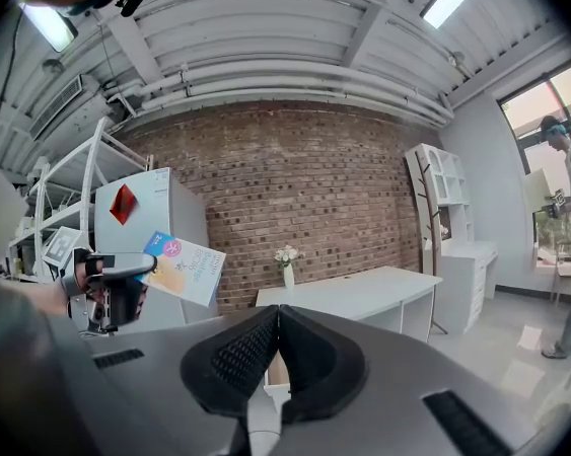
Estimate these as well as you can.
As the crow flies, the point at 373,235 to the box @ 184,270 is 1.47 meters.
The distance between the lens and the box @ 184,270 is 0.19 meters.
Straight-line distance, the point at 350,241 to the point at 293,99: 1.51 meters.
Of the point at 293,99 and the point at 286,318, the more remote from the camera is the point at 293,99.
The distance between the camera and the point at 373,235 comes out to 1.31 meters.
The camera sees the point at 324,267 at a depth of 1.23 meters.
